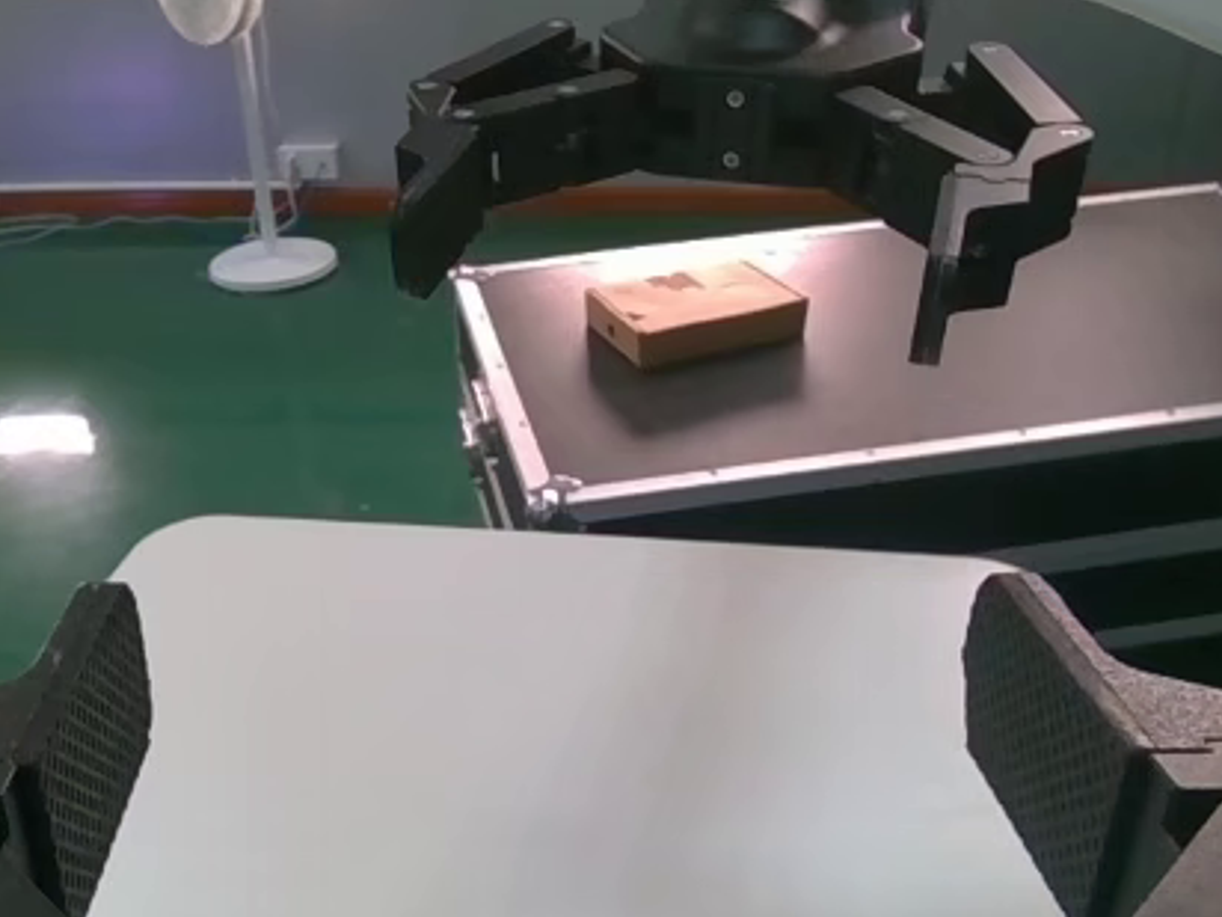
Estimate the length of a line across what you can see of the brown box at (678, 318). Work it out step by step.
Actual size: about 26.3 cm
Edge pixels: (596, 333), (801, 296)
Apparent size = sqrt((801 - 596)^2 + (333 - 296)^2) = 208 px
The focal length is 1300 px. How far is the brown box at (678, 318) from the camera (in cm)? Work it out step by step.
Depth = focal length * actual size / apparent size = 1300 * 26.3 / 208 = 164.4 cm
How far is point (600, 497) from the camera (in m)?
1.28
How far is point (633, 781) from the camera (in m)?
0.66
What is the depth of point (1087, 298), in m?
1.70
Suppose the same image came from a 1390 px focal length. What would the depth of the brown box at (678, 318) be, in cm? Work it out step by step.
Depth = focal length * actual size / apparent size = 1390 * 26.3 / 208 = 175.8 cm
